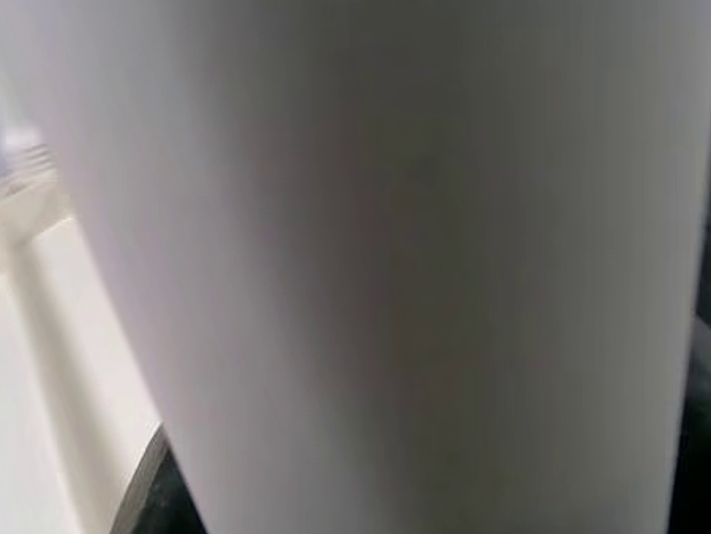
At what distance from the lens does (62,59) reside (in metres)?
0.049

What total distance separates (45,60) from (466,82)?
33 mm

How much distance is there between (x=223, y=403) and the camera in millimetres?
61

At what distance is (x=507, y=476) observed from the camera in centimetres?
6.3

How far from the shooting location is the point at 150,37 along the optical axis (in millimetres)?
46

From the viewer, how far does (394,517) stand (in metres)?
0.064

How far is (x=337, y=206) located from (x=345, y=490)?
0.095 ft

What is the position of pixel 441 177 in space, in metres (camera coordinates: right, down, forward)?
(0.007, -0.007, 0.049)

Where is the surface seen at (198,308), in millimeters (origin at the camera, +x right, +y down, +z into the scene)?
(-14, 4, 57)

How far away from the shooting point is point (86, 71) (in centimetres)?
4.9

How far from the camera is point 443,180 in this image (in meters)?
0.049

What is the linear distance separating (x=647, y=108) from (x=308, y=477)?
45 mm

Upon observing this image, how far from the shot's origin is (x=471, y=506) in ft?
0.209

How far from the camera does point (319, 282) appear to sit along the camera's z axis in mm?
52

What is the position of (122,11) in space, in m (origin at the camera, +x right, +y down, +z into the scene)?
(-0.017, -0.019, 0.046)

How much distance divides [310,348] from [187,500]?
26 millimetres

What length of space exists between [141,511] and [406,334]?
35mm
